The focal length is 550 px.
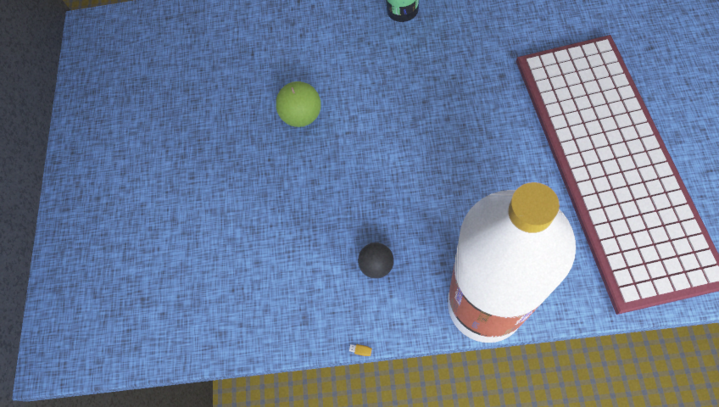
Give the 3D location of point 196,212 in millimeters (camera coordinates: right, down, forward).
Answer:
(-216, 12, 729)

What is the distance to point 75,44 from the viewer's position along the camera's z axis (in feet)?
2.829

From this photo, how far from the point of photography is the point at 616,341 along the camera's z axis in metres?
1.253

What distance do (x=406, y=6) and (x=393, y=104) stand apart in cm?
14.6

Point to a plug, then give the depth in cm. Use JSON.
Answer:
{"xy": [360, 349], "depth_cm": 63.3}

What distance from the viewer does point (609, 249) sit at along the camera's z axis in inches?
24.97

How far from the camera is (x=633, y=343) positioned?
1.247 metres

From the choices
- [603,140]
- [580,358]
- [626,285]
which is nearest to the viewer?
[626,285]

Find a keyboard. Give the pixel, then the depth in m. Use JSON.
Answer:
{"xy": [620, 176], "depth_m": 0.666}

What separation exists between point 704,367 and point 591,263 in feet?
2.624

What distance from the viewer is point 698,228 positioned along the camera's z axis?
2.075ft

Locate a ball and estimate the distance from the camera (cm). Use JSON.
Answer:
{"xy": [376, 260], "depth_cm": 63.4}

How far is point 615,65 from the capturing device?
2.377ft

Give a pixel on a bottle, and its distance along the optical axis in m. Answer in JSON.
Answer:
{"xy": [509, 260], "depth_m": 0.392}

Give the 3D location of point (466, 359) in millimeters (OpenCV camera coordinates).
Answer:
(248, 359, 1273)

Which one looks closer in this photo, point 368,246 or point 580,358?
point 368,246

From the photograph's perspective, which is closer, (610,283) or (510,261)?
(510,261)

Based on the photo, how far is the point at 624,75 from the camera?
28.24 inches

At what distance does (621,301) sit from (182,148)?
589 millimetres

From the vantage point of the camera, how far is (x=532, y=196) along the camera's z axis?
359 millimetres

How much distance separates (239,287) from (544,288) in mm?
398
